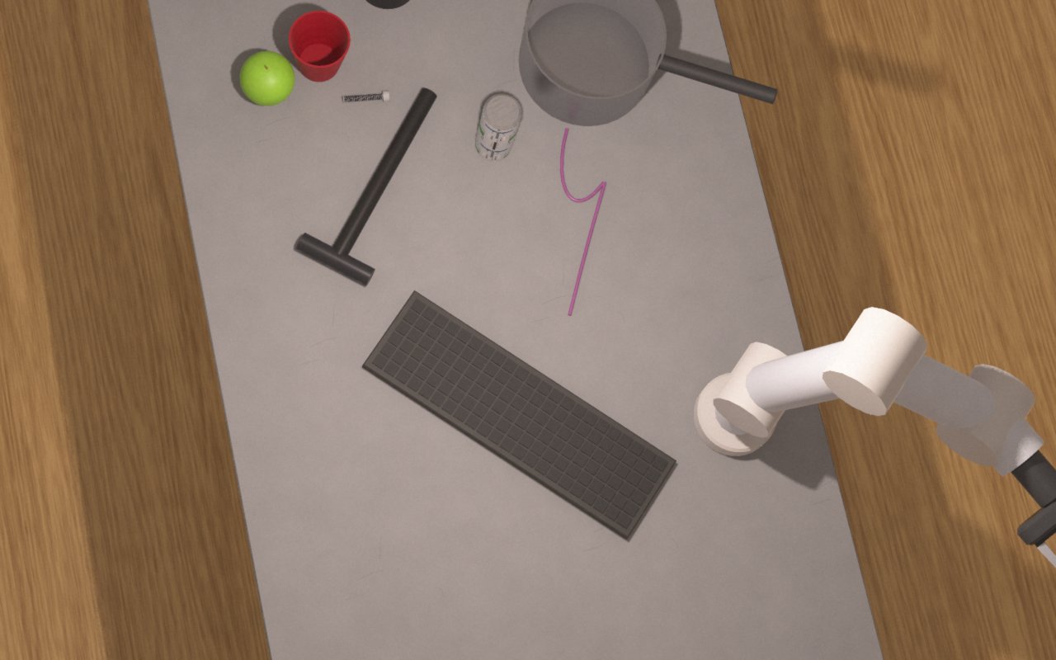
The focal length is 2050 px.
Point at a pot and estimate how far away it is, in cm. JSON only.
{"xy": [605, 59], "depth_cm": 298.6}
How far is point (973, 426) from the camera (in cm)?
248.2
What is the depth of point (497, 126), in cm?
280.4
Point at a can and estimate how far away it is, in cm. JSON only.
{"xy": [497, 127], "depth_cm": 280.4}
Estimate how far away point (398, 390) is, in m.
2.83
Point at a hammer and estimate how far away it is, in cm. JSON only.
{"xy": [369, 199], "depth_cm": 286.9}
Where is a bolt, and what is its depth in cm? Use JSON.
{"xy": [364, 97], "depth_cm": 292.2}
